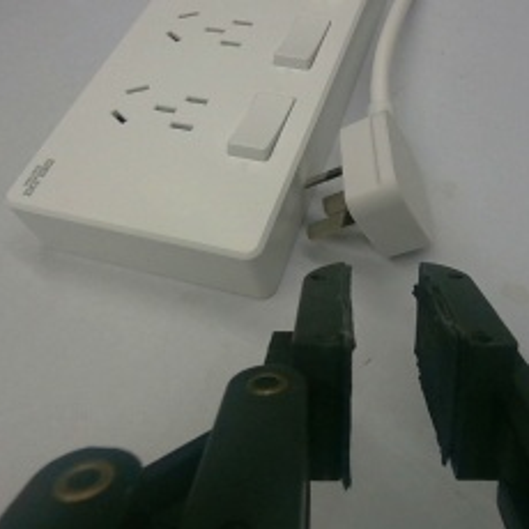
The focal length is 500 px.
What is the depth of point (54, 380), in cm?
14.9
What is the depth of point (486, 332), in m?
0.08
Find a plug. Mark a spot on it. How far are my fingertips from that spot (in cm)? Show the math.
Where the fingertips would meet: at (379, 304), depth ≈ 11.2 cm
Plug: at (378, 203), depth ≈ 13.9 cm
Ahead = object depth − fingertip depth = 13.9 − 11.2 = 2.7 cm
Right of the fingertips ≈ 0.2 cm
Down from the fingertips ≈ -2.7 cm
Distance = √(ahead² + right² + down²) = √(2.7² + 0.2² + (-2.7)²) = 3.8 cm
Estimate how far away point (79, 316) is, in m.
0.16
